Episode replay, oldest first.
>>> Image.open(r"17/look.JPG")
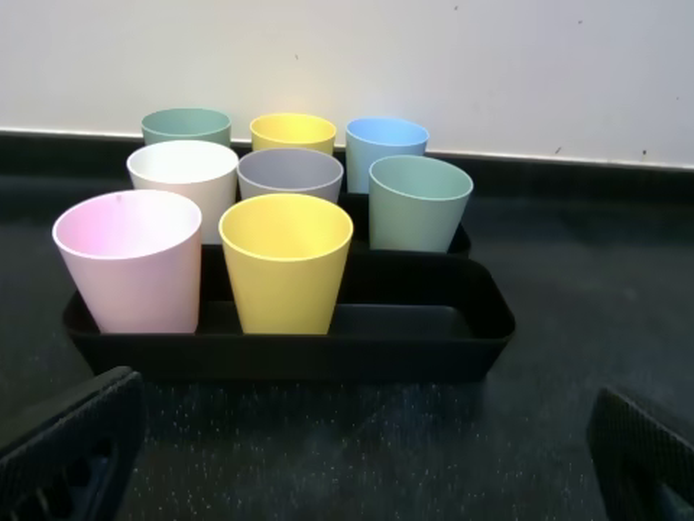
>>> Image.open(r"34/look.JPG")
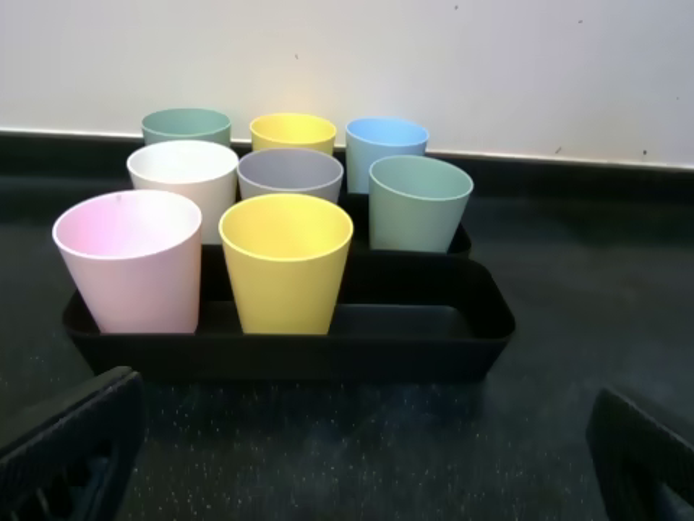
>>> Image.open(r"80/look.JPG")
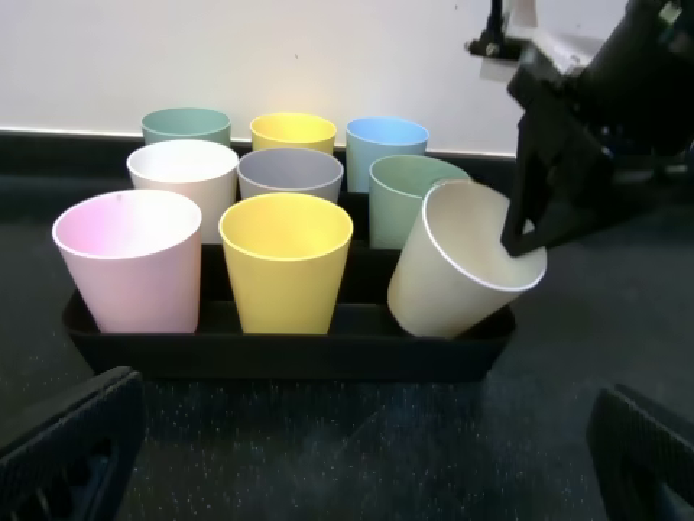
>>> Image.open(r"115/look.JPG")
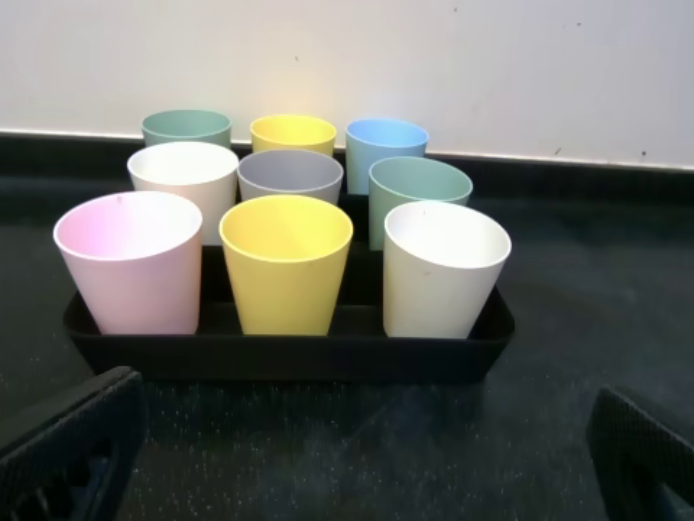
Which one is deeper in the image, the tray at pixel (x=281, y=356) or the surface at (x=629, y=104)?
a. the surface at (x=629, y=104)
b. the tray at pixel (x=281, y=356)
a.
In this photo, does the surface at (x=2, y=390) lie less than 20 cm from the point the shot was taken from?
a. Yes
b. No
b.
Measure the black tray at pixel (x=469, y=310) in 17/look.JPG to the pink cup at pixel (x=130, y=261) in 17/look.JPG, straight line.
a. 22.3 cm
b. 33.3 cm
a.
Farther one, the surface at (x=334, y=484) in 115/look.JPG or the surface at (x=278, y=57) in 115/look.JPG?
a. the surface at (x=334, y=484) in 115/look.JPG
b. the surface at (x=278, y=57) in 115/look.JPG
b.
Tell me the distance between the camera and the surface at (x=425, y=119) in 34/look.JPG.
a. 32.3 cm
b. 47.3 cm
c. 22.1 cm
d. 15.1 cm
b.
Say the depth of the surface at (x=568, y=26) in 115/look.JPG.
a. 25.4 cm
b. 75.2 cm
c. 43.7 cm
c.
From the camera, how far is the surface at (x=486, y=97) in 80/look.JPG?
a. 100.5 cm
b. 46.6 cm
b.
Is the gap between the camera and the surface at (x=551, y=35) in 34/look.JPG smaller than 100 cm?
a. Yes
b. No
a.
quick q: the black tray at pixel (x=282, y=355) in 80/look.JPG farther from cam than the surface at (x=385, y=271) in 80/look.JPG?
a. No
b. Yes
a.
